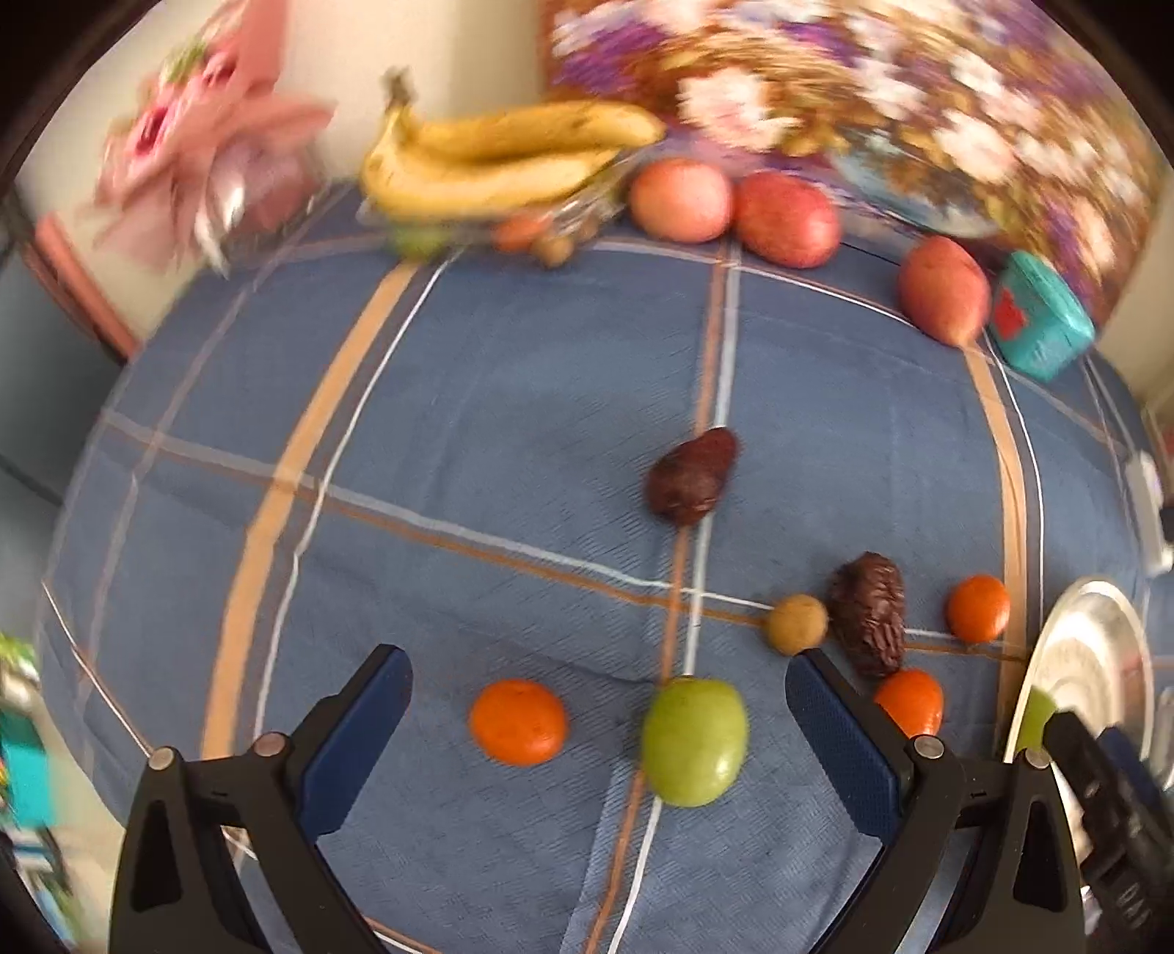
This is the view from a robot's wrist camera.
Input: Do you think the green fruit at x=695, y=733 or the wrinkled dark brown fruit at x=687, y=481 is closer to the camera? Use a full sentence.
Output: Of the green fruit at x=695, y=733 and the wrinkled dark brown fruit at x=687, y=481, the one in front from the camera's view is the green fruit.
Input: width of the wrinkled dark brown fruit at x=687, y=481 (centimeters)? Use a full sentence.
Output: The wrinkled dark brown fruit at x=687, y=481 has a width of 2.9 centimetres.
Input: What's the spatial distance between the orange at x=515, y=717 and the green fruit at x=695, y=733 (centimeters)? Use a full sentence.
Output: The Euclidean distance from the orange at x=515, y=717 to the green fruit at x=695, y=733 measures 6.3 centimetres.
